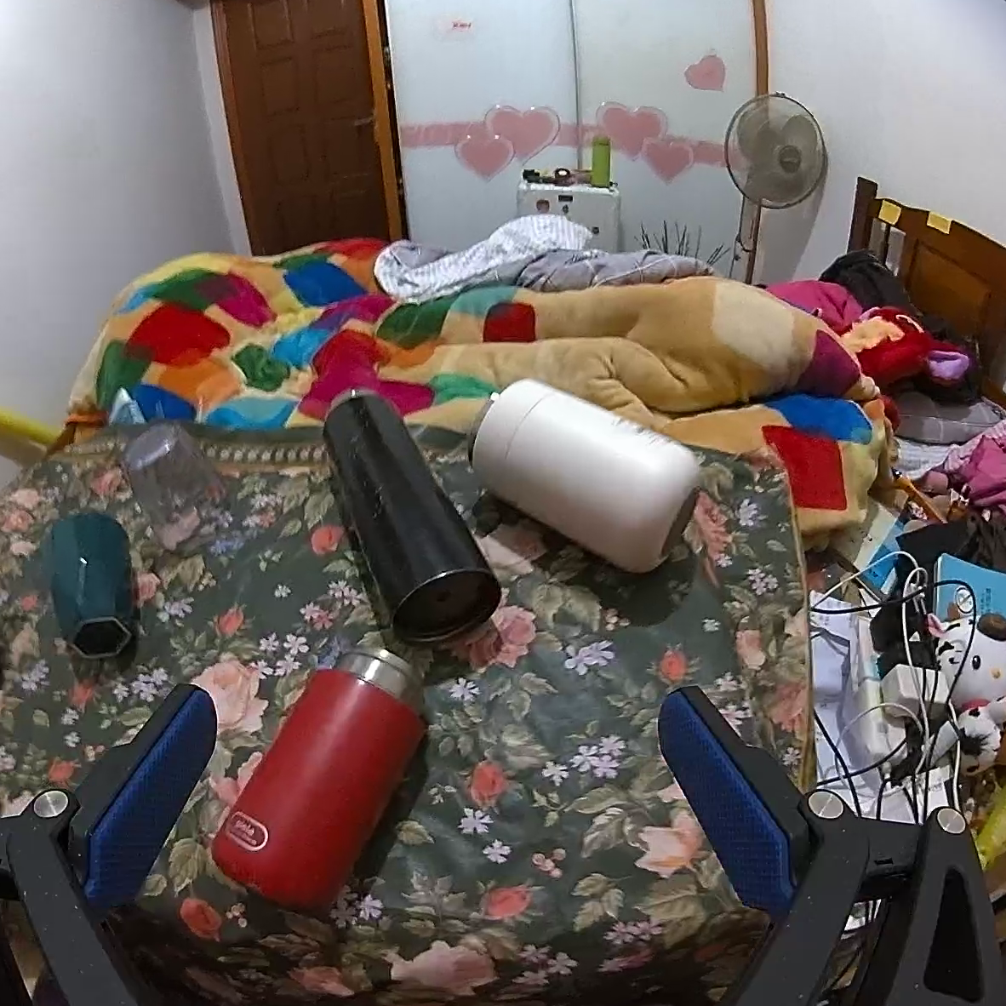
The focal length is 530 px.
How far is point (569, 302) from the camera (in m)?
0.671
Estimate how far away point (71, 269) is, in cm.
125.6
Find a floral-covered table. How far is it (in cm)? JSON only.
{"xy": [586, 732], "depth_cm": 24.6}
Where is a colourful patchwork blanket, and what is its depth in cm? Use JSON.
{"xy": [450, 340], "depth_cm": 73.6}
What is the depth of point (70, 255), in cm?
122.7
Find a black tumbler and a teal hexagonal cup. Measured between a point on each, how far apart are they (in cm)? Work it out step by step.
Black tumbler: at (408, 528), depth ≈ 27.4 cm
Teal hexagonal cup: at (90, 583), depth ≈ 28.3 cm
Difference across the image ≈ 20.7 cm
Depth difference = 28.3 − 27.4 = 0.9 cm
Straight-line distance = √(difference across the image² + depth difference²) = √(20.7² + 0.9²) = 20.7 cm
